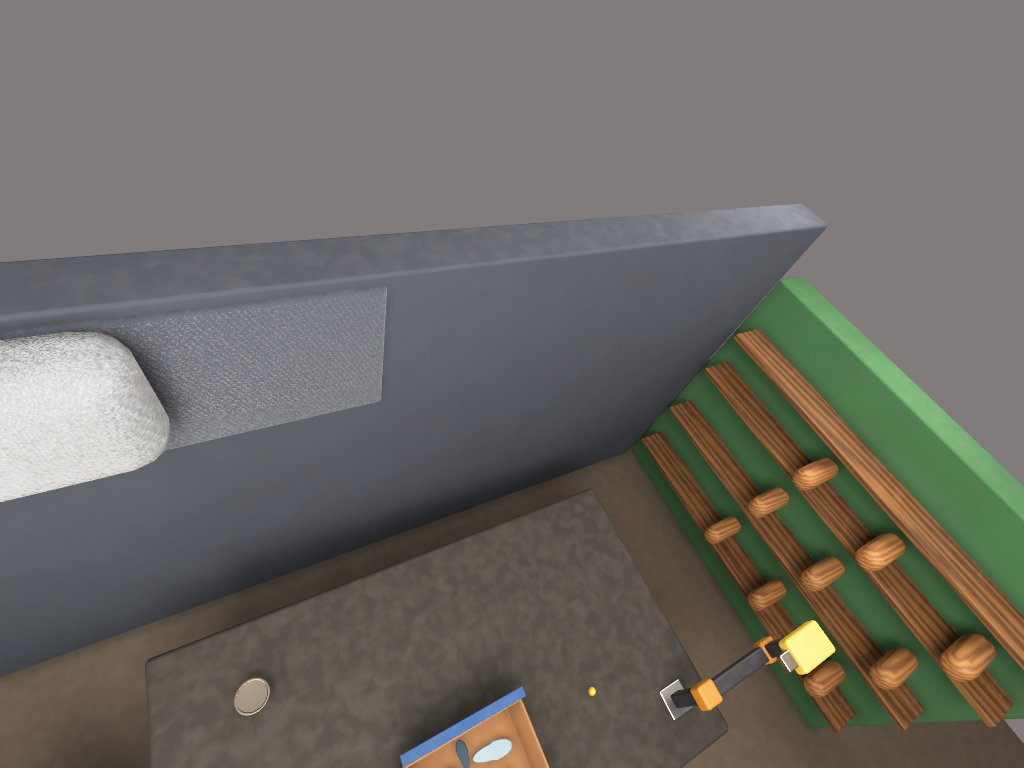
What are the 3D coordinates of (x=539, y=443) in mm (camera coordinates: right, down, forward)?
(139, 300, 2384)

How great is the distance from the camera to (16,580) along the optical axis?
4.582 feet

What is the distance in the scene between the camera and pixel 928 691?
1933 mm

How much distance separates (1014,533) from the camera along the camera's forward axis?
1.591 m

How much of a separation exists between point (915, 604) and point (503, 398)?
1.788 m

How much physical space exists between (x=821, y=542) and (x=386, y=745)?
200.9 centimetres

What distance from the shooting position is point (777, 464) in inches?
91.17

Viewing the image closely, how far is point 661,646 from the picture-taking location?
181.5 cm

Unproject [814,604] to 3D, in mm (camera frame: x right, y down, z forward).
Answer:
(1359, 991, 2125)

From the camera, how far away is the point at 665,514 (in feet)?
10.009

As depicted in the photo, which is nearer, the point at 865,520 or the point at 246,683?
the point at 246,683

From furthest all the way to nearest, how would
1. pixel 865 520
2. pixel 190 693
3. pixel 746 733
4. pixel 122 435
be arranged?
pixel 746 733 > pixel 865 520 > pixel 190 693 > pixel 122 435

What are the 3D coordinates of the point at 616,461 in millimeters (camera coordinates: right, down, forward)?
(708, 525, 3205)

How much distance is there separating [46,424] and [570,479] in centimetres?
257.3

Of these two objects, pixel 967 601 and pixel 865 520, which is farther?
pixel 865 520

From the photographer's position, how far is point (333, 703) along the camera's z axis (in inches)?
57.87

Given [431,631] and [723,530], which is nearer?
[431,631]

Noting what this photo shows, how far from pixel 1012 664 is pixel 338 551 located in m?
2.733

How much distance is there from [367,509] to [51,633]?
117.7 centimetres

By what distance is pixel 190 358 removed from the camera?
1014 mm

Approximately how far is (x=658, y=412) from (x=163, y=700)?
2.512 m

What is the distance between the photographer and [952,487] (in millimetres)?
1715

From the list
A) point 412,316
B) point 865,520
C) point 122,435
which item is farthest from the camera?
point 865,520
